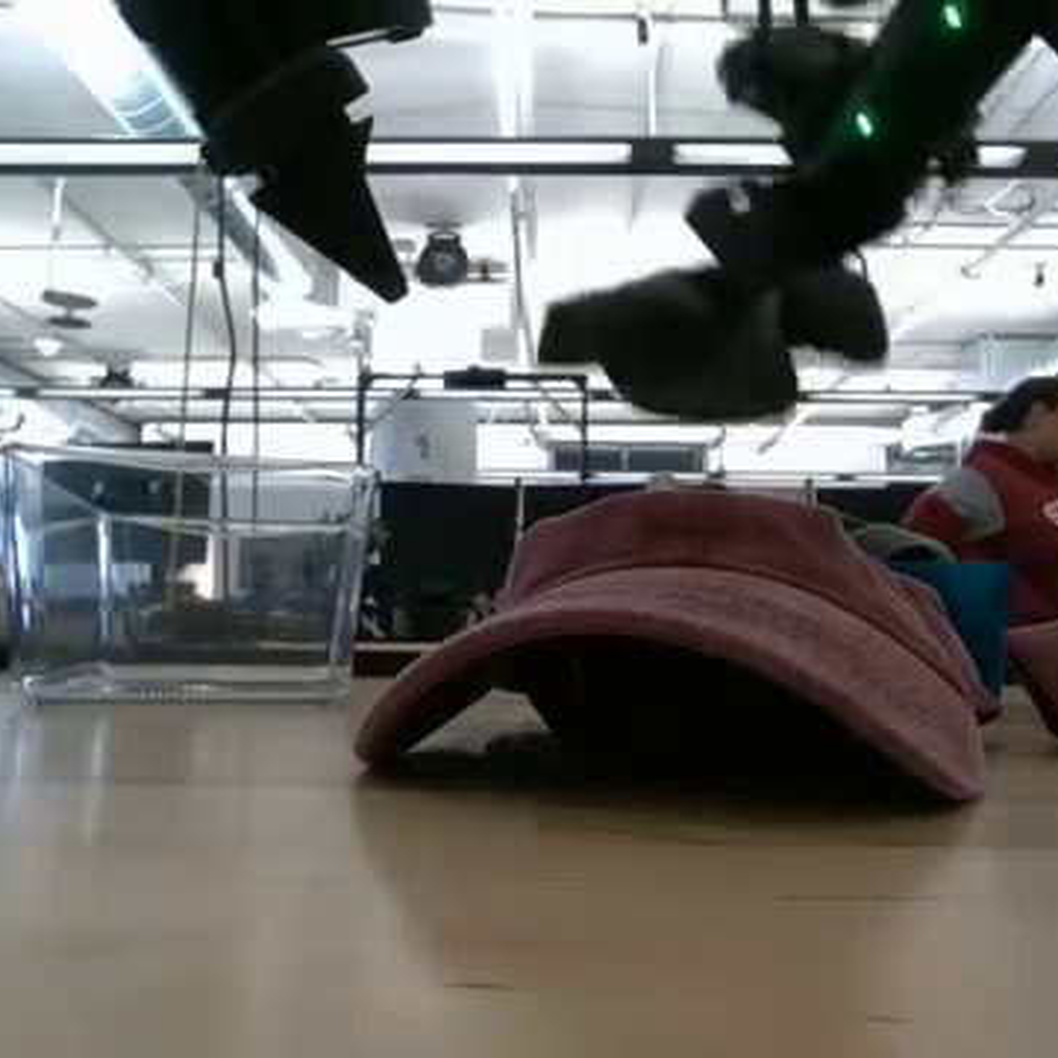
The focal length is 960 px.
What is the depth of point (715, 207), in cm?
43.6
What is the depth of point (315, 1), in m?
0.37
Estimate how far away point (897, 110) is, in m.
0.42
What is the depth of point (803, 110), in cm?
44.9
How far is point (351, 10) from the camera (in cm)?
37.7
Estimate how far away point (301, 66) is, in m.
0.32
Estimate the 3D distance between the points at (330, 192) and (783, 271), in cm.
20.2
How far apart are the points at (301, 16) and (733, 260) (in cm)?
20.8
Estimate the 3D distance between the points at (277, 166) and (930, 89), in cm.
27.1
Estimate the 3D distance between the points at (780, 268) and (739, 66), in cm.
10.1
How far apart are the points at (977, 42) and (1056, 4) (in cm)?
2.9
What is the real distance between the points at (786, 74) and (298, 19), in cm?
22.1
